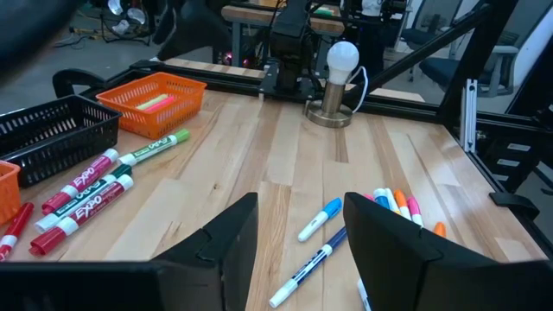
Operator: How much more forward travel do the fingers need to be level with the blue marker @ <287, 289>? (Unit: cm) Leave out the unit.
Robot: 10.6
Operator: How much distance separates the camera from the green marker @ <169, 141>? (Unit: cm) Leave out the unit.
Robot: 43.4
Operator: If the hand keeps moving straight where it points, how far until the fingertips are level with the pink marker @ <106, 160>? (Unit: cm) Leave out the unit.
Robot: 25.6
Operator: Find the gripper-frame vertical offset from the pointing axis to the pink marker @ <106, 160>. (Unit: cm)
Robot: 7.6 down
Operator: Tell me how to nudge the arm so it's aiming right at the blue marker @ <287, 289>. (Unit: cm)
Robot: 0.2 left and 14.9 down
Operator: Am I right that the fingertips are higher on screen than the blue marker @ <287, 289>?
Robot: yes
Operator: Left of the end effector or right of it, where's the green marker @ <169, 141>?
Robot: left
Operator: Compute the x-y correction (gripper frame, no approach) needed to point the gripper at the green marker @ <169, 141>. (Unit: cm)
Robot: 18.0 left and 6.8 down
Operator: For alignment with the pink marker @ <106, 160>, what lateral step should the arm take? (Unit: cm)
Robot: 24.4 left
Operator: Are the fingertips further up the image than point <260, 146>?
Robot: no
